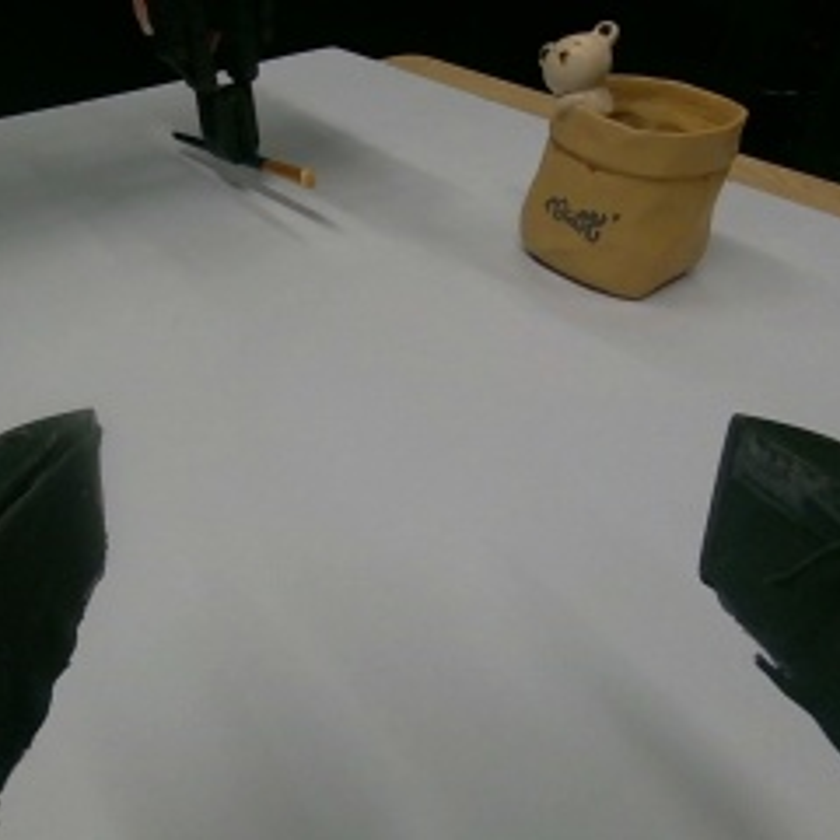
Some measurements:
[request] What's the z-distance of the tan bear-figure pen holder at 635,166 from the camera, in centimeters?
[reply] Approximately 31.0 centimeters.
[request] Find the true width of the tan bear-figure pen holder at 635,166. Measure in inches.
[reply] Looks like 3.0 inches.
